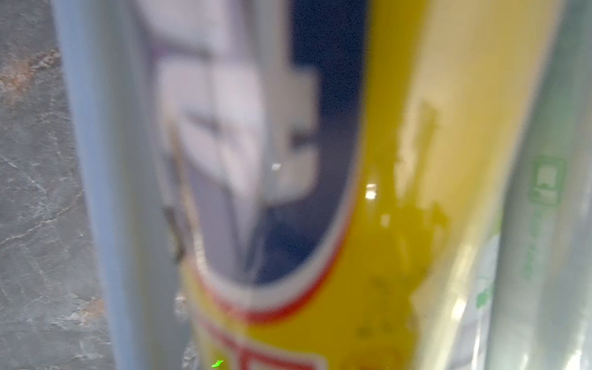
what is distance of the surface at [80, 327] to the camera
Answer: Looking through the camera, the surface at [80, 327] is about 6.2 inches away.
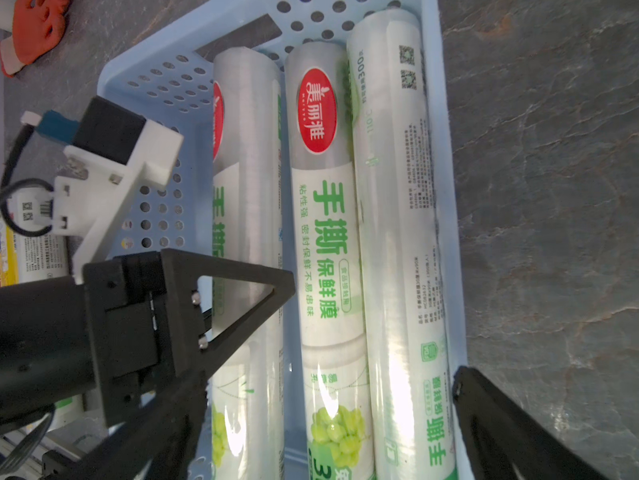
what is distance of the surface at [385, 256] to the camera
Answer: Looking through the camera, the surface at [385, 256] is about 6.1 inches away.
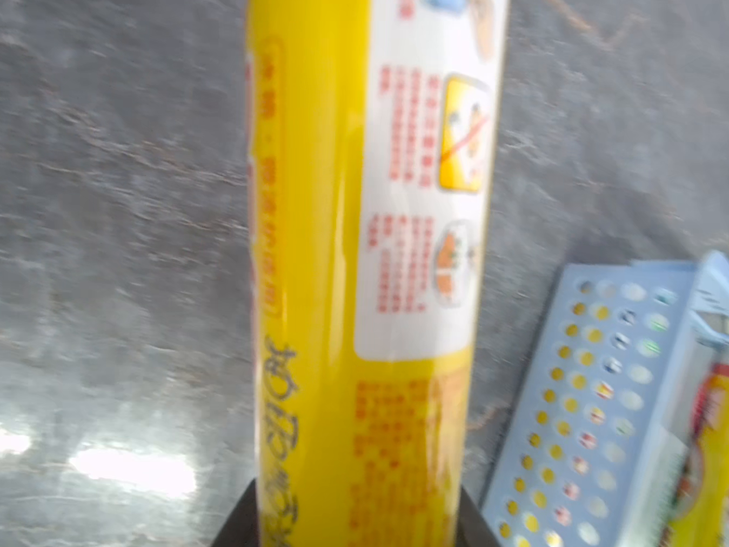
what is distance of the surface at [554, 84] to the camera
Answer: Looking through the camera, the surface at [554, 84] is about 10.6 inches away.
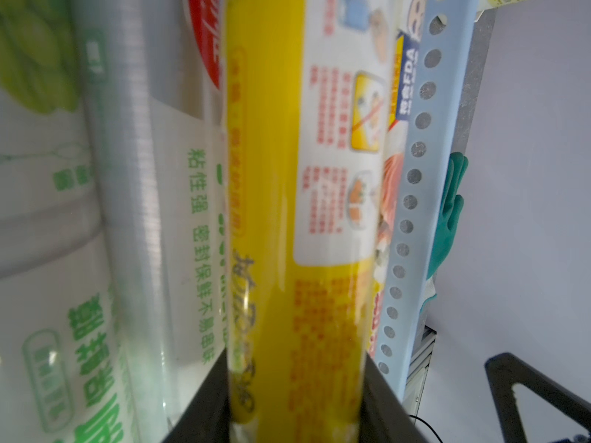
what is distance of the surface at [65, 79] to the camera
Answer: Looking through the camera, the surface at [65, 79] is about 2.5 inches away.
